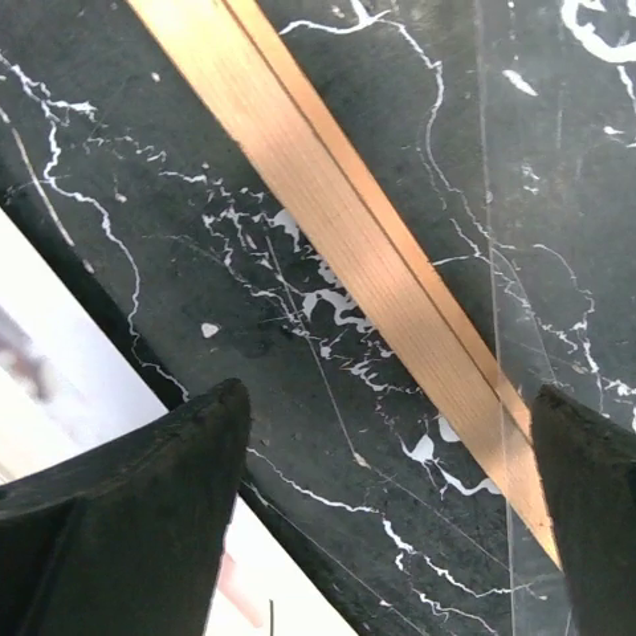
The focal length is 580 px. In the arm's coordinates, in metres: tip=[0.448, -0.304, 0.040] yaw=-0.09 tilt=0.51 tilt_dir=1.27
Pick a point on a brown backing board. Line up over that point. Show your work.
Brown backing board: pixel (217, 39)
Where the gripper would land: (381, 363)
Offset right in the picture: about -0.033 m
Offset up in the picture: about 0.081 m
Picture right, in the arm's axes = (cos(yaw), sin(yaw)) = (cos(-0.09), sin(-0.09)) = (0.996, -0.090)
Picture up, in the arm's axes = (-sin(yaw), cos(yaw)) = (0.090, 0.996)
Move = offset right * picture right + offset up * picture up = -0.033 * (0.996, -0.090) + 0.081 * (0.090, 0.996) = (-0.026, 0.084) m
Target = tip + move = (0.448, -0.304) + (-0.026, 0.084) = (0.422, -0.220) m
Length of the move = sqrt((-0.026)^2 + 0.084^2) = 0.088 m
Lined up to begin with (within 0.02 m)? 0.088 >= 0.02, so no
